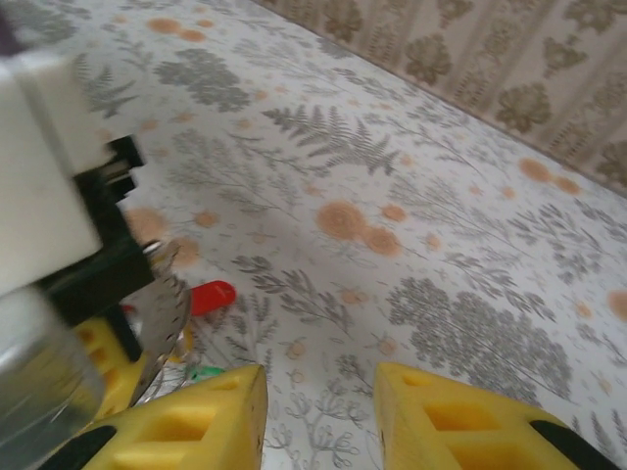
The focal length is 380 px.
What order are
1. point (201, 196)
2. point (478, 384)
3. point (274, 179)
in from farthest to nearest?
1. point (274, 179)
2. point (201, 196)
3. point (478, 384)

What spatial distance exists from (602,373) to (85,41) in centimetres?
62.2

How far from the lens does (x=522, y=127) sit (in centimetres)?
50.9

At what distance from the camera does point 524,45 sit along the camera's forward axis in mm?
452

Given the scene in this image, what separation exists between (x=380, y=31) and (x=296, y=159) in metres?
0.278

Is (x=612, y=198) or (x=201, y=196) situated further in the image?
(x=612, y=198)

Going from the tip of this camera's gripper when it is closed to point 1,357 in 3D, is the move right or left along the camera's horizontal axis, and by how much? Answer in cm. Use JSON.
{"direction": "left", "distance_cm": 4.1}

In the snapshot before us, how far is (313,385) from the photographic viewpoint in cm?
26.2

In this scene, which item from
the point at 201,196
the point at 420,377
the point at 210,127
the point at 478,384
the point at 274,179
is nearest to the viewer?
the point at 420,377

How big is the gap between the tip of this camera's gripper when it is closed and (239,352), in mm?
187

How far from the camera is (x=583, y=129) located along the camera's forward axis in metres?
0.471

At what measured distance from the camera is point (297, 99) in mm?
451

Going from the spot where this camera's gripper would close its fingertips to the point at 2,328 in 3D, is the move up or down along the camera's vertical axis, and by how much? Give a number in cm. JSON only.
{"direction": "up", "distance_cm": 2.4}

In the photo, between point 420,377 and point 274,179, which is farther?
point 274,179

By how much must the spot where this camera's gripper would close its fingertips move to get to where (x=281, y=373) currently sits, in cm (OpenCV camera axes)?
(-2.5, 6.0, 16.9)

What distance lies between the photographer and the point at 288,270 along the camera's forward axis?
1.022 ft

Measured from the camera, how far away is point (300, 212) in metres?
0.349

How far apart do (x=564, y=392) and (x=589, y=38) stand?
37.5 cm

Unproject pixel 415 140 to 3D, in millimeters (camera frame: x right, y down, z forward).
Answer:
(116, -110, 446)

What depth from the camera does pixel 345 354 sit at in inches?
10.96

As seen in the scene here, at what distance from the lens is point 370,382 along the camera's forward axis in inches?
10.64

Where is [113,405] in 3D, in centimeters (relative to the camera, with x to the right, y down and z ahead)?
(-7.4, 6.2, 13.8)

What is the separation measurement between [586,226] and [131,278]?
18.78 inches

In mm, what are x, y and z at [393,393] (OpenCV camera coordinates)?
(15, 30, 73)

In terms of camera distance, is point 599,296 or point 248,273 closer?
point 248,273

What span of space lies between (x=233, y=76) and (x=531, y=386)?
435 mm

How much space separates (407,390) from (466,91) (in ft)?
1.756
